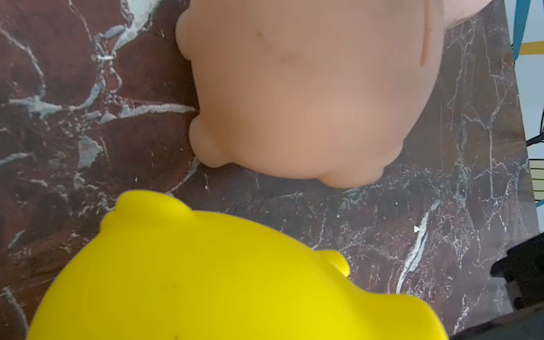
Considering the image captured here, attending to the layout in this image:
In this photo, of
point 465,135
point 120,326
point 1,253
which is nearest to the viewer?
point 120,326

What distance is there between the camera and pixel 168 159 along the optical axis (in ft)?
0.611

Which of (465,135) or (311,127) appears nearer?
(311,127)

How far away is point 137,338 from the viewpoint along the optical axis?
68mm

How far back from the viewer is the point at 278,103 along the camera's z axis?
0.486ft

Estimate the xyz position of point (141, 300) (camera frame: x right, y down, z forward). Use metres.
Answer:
(-0.027, 0.025, 0.073)

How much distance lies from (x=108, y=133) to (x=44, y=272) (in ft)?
0.210

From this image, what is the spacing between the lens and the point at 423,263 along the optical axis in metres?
0.374

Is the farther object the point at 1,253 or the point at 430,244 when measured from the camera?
the point at 430,244

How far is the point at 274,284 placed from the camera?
0.264ft

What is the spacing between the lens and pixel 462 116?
18.56 inches

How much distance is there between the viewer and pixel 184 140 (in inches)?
7.69

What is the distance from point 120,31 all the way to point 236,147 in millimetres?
74

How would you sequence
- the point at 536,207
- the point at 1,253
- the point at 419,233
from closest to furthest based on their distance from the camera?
the point at 1,253, the point at 419,233, the point at 536,207

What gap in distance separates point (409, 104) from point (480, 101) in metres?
0.401

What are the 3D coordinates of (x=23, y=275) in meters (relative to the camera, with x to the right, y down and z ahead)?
(-0.097, 0.038, 0.129)

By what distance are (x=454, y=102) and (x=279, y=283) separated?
427 millimetres

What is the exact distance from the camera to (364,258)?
0.304m

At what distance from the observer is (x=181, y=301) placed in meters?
0.074

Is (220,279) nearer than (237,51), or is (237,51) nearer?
(220,279)

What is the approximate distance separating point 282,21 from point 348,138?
4.6 cm

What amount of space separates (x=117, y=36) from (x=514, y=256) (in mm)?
196

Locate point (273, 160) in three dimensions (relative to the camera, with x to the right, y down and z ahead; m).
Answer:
(-0.001, -0.003, 0.168)
